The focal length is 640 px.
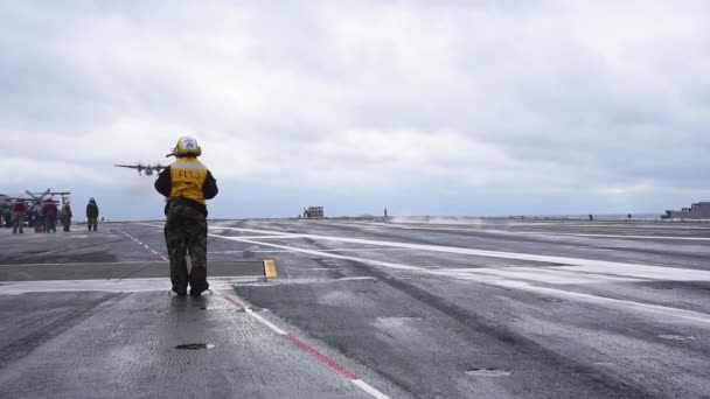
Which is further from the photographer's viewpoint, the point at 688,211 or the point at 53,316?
the point at 688,211

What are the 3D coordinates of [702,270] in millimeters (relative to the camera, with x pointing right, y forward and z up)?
(6676, 12227, -1358)

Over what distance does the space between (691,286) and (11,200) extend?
5900 centimetres

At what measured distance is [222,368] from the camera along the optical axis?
505 cm

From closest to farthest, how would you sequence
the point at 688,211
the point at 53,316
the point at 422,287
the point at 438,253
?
1. the point at 53,316
2. the point at 422,287
3. the point at 438,253
4. the point at 688,211

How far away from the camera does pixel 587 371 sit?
489cm

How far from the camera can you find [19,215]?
3666cm

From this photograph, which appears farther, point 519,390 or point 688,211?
point 688,211

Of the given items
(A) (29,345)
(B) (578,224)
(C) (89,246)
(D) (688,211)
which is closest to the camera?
(A) (29,345)

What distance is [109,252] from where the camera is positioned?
17953 mm

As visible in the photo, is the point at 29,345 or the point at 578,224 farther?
the point at 578,224

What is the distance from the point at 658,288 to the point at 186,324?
22.5 feet

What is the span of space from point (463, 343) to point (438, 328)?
716mm

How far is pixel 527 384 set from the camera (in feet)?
14.9

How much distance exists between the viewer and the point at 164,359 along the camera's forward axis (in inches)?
210

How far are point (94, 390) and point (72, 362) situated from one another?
3.01 ft

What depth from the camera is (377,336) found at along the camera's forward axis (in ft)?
20.2

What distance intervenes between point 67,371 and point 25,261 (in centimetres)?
1180

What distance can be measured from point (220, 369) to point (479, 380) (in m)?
2.01

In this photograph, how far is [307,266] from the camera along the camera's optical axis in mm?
13258

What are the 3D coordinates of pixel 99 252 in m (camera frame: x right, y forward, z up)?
(-7.22, 18.00, -1.50)

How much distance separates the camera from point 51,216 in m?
38.6

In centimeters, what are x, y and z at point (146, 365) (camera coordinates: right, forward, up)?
(-169, 516, -135)
